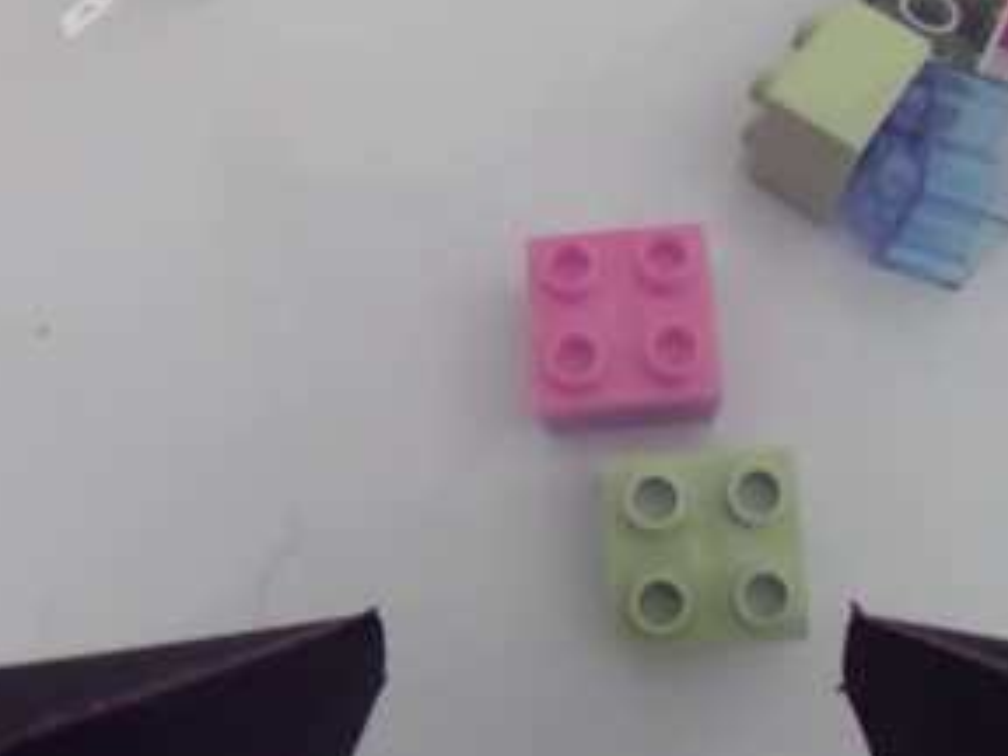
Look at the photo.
> Would pulling the olive-green duplo brick located at (827, 96) to the right bring it closer to the centre of the photo?
No.
> Scanning the photo from its right edge to its left, does the centre come before or after the green brick located at (701, 509)?
After.
